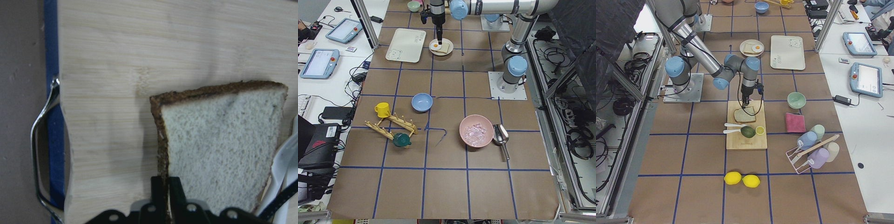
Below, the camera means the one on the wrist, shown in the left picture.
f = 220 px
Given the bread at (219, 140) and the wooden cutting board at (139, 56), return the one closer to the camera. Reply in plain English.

Comparing the bread at (219, 140) with the wooden cutting board at (139, 56), the nearer to the camera is the wooden cutting board.

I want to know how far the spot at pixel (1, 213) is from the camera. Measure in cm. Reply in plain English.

The spot at pixel (1, 213) has a depth from the camera of 14.8 cm.

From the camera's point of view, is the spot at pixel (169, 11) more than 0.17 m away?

no

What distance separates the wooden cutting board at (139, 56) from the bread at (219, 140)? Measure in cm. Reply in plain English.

Measured in 3D, the distance from the wooden cutting board at (139, 56) to the bread at (219, 140) is 8.3 cm.

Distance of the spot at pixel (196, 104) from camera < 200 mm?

yes

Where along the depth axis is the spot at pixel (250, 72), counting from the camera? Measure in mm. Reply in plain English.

From the lens, the spot at pixel (250, 72) is about 166 mm away.

